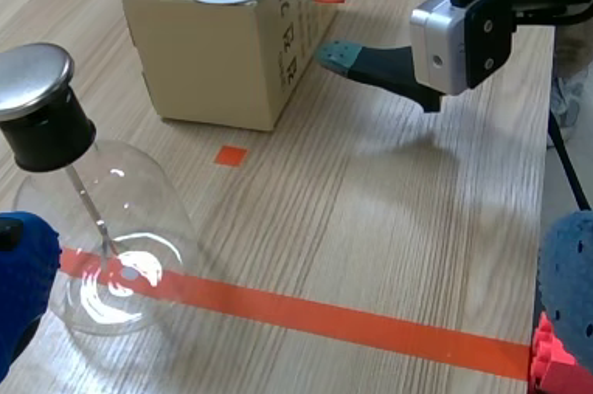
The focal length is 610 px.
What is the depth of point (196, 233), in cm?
39.4
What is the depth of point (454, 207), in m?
0.376
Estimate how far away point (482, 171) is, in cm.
39.1
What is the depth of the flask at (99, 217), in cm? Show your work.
Real size ≈ 16.1 cm
Endpoints: (27, 46), (146, 325)
Size in the image = √((146 - 27)² + (325 - 46)²) = 303 px
Depth = focal length · real size / size in the image = 610 · 16.1 / 303 = 32.4 cm
